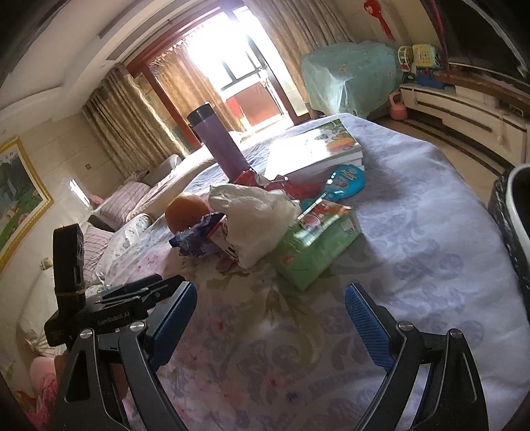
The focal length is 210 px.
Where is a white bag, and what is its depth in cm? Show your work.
Pixel: (255, 213)
Endpoints: (228, 228), (288, 198)
Size in pixels = √((288 − 228)² + (228 − 198)²) = 67 px
True size ≈ 5.6 cm
Depth = focal length × true size / size in pixels = 210 × 5.6 / 67 = 17.6 cm
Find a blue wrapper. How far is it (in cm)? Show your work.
Pixel: (199, 237)
Endpoints: (194, 225), (213, 253)
Size in pixels = √((213 − 194)² + (253 − 225)²) = 34 px
True size ≈ 4.4 cm
Depth = focal length × true size / size in pixels = 210 × 4.4 / 34 = 27.2 cm
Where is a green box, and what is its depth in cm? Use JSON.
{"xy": [318, 246], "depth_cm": 16.1}
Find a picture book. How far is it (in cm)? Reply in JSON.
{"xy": [315, 146], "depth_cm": 31.4}
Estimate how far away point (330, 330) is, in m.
0.129
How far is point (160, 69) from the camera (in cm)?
199.3
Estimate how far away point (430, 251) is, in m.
0.124
